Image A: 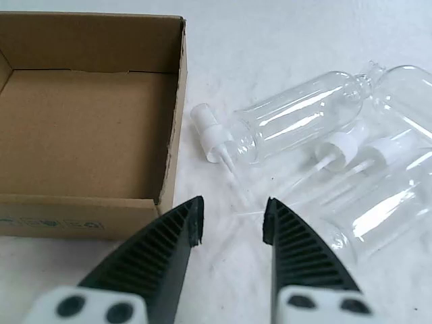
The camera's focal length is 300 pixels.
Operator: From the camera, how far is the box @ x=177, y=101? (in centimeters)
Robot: 19.8
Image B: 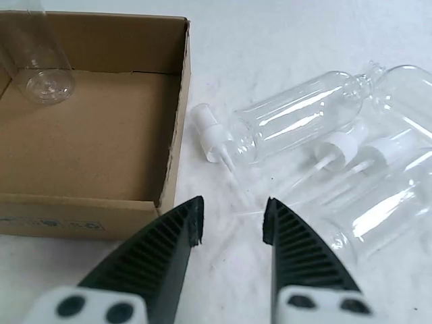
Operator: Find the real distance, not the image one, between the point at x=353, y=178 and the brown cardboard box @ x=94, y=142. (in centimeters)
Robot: 19.2
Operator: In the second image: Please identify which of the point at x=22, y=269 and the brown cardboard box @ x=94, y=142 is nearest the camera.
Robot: point at x=22, y=269
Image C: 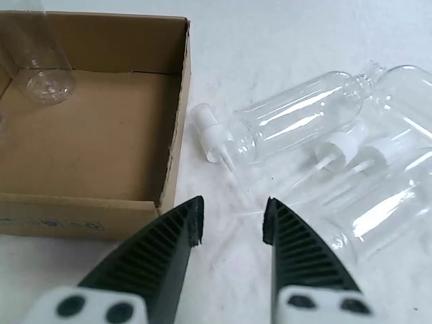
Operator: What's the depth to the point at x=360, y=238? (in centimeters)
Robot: 19.5
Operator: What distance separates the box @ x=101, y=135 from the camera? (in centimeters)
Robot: 23.3
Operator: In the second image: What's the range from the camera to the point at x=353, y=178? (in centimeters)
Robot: 21.8
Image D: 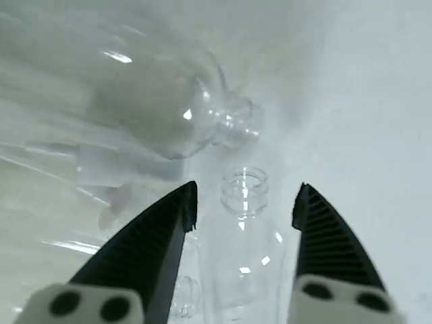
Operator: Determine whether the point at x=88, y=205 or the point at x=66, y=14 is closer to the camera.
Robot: point at x=66, y=14
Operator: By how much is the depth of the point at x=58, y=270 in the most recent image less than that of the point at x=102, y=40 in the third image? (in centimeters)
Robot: 8.5
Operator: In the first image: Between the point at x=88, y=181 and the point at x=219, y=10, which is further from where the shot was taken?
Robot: point at x=219, y=10
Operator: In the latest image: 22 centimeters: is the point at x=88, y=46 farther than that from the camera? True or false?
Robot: False
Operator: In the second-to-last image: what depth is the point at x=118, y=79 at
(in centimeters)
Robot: 26.5
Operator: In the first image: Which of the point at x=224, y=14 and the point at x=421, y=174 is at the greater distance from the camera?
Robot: point at x=224, y=14
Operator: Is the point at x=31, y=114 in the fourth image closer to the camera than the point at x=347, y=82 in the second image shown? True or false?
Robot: True
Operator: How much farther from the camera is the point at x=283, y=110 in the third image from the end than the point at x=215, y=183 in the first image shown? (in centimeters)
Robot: 3.9
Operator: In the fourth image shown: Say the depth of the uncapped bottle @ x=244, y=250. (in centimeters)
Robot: 17.5
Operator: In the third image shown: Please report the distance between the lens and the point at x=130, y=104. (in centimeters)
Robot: 25.1
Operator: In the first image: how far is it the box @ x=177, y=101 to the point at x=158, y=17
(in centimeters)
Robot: 7.5
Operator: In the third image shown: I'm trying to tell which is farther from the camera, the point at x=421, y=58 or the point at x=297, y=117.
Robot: point at x=421, y=58
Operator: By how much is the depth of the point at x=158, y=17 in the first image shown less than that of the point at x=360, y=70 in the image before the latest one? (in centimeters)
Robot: 5.7
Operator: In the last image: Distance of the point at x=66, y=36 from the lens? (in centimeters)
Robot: 11.9
